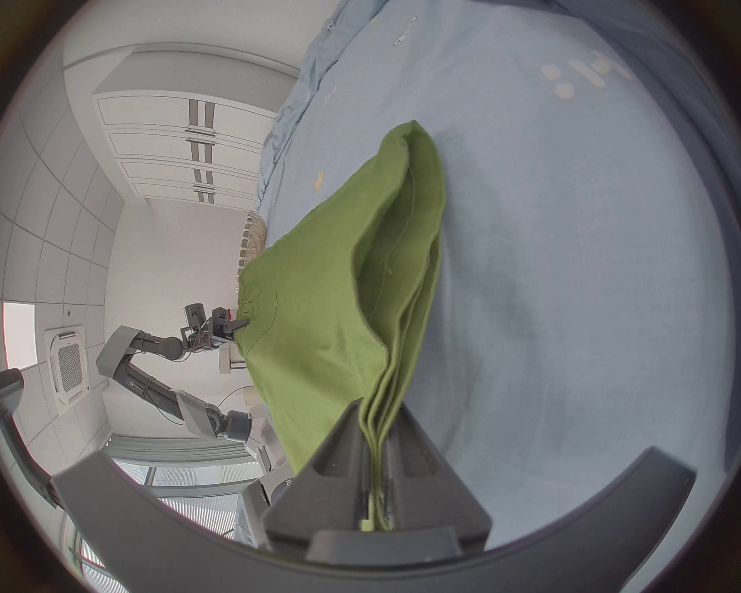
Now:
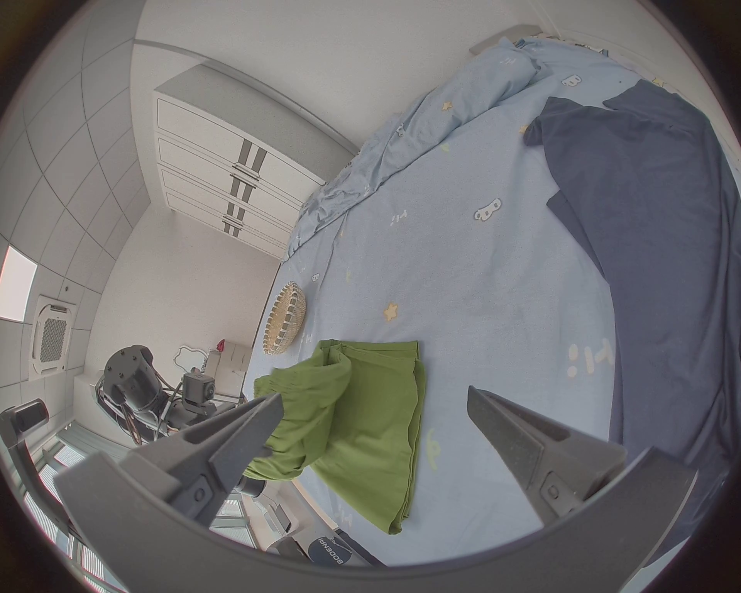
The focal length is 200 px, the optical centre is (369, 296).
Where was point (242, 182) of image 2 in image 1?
[200, 143]
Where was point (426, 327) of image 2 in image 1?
[347, 168]
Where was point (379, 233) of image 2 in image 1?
[315, 120]
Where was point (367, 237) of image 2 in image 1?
[307, 132]
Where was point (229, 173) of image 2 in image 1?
[184, 139]
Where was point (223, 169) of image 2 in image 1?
[178, 137]
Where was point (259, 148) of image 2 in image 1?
[206, 103]
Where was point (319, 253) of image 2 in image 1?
[276, 178]
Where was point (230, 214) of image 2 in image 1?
[199, 181]
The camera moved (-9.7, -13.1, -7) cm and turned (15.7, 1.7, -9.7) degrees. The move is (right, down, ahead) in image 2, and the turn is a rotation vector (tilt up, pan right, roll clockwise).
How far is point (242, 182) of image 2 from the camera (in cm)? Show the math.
Same point in image 1: (200, 143)
Lens distortion: too large to triangulate
Estimated depth: about 134.4 cm
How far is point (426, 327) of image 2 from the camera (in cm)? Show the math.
Same point in image 1: (347, 168)
Lens distortion: too large to triangulate
Estimated depth: about 29.4 cm
